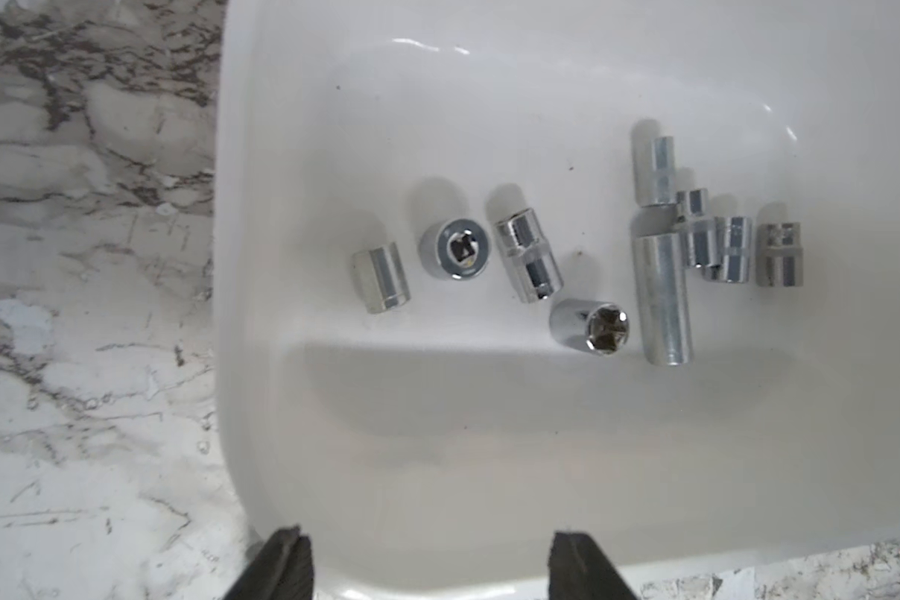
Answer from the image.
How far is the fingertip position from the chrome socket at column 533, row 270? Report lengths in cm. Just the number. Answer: 11.5
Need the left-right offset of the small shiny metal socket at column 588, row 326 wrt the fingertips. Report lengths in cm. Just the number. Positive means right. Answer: 5.5
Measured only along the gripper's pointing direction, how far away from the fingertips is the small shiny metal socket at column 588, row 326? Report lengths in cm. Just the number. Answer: 8.4
